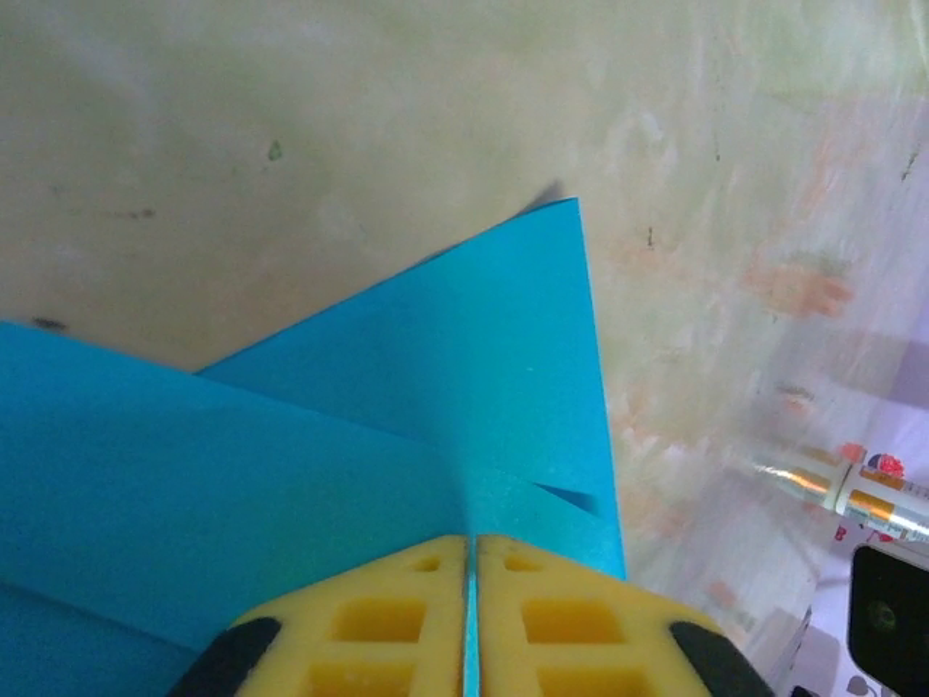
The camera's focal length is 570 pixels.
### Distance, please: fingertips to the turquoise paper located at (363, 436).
That's about 3 centimeters.

